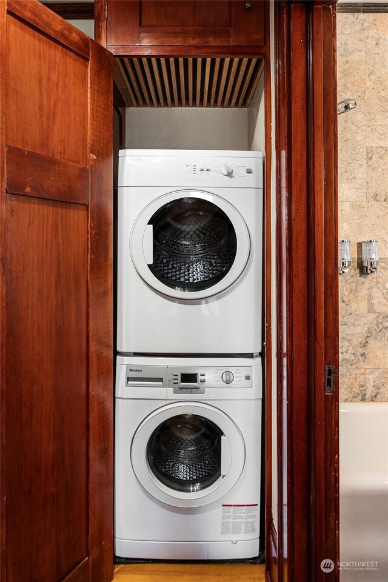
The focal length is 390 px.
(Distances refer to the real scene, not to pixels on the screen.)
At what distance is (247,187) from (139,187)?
460 mm

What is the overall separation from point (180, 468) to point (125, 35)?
186cm

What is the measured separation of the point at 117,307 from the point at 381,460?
1674mm

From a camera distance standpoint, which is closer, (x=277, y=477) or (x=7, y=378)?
(x=7, y=378)

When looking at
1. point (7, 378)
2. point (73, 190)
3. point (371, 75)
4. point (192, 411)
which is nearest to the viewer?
point (7, 378)

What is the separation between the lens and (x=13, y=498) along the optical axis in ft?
3.83

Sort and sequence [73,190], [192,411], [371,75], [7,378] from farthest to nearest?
1. [371,75]
2. [192,411]
3. [73,190]
4. [7,378]

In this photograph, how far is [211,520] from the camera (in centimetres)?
165

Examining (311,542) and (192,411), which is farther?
(192,411)

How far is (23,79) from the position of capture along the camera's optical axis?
1.19 m

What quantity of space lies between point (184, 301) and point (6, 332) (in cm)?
73

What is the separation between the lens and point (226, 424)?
1632 millimetres

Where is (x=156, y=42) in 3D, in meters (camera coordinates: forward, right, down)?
(1.59, -0.15, -1.02)

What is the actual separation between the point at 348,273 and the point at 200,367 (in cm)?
108

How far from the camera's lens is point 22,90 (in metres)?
1.18

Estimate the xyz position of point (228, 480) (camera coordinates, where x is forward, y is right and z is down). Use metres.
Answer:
(1.63, 0.15, 0.80)

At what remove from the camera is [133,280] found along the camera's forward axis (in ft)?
5.45

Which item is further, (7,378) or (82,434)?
(82,434)

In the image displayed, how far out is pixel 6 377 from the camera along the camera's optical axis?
1151 millimetres

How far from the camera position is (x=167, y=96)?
2.18 m

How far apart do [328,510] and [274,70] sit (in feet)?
5.12

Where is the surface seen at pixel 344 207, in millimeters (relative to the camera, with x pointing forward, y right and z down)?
(2174, 844, -472)

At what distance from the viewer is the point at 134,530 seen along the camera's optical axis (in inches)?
65.3
